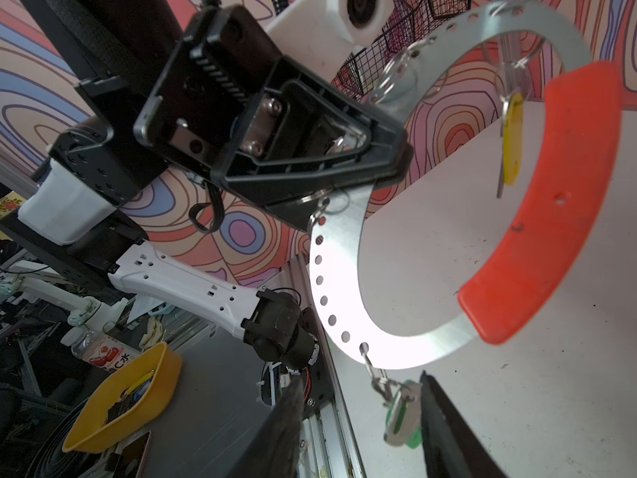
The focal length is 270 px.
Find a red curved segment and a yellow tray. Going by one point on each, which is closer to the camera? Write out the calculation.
Red curved segment: pixel (509, 289), depth ≈ 7.2 cm
Yellow tray: pixel (92, 437), depth ≈ 55.4 cm
Compare the depths: 7.2 < 55.4
Closer to the camera: red curved segment
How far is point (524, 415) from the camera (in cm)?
29.8
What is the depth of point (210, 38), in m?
0.112
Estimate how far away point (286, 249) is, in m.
0.749
